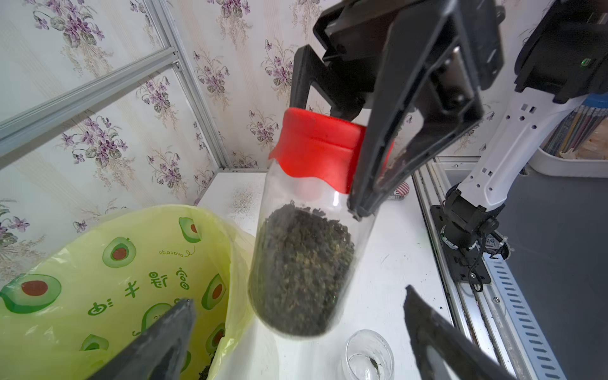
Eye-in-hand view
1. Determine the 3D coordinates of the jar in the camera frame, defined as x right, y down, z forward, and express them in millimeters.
[6, 26, 114]
